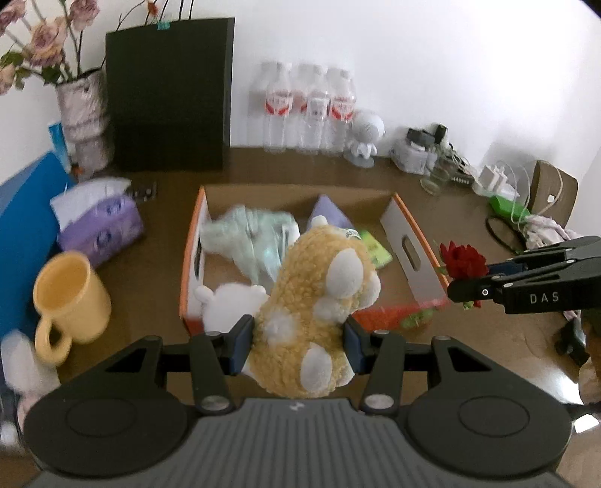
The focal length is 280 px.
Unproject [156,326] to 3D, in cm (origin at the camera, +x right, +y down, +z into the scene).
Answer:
(-18.6, 9.6, 32.5)

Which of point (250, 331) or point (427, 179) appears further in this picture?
point (427, 179)

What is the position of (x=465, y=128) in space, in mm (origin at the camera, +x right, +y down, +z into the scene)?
(509, -379, 688)

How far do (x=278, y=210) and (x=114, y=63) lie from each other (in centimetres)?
45.1

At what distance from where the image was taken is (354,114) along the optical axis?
625 mm

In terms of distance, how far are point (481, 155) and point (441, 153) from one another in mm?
293

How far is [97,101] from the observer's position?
0.428 m

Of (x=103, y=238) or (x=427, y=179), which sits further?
(x=427, y=179)

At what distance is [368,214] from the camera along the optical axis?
502mm

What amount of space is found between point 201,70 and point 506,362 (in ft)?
2.401

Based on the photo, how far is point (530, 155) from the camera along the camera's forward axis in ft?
2.494

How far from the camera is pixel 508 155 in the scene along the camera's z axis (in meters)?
0.761

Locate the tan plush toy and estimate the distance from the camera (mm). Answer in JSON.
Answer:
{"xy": [319, 307], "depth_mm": 138}

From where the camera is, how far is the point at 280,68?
1.666ft

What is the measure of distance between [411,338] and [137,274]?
0.410 meters

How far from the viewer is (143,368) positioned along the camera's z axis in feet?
0.227

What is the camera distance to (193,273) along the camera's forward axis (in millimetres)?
327

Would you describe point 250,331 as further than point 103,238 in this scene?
No
